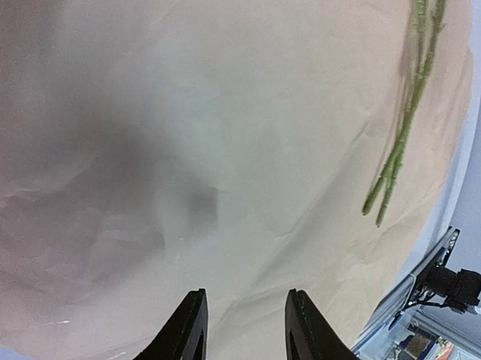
**Question:** What vertical jog, in the tool frame, puts the fingertips in line with the large creased tan paper @ (197, 121), in metres? Roughly is fine. Answer in JSON. Count down as positive.
**Answer:** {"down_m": -0.06}

**Question:** If the gripper moves 0.02 metres in the direction it points, is it still short of the large creased tan paper @ (197, 121), or not? Answer in JSON.
**Answer:** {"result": true}

**Question:** Tell me the sideways distance I'd have to cover to line up with the large creased tan paper @ (197, 121). Measure in metres. Roughly is fine. Answer in JSON. Positive means right.
**Answer:** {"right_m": -0.02}

